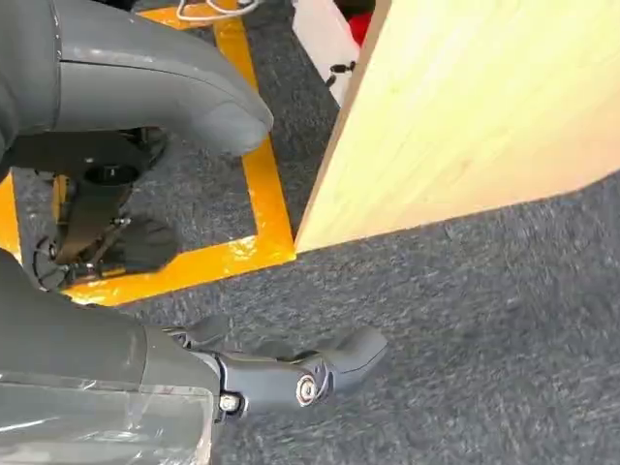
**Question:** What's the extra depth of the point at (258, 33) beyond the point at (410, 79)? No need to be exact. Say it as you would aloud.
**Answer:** Six hundred fourteen millimetres.

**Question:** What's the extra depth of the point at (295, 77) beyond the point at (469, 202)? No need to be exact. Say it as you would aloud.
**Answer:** One hundred forty-six millimetres.

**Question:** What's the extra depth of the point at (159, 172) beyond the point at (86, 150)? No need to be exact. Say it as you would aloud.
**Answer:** Four hundred seventy millimetres.

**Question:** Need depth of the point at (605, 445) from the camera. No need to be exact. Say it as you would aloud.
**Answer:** Seven hundred eighty-three millimetres.

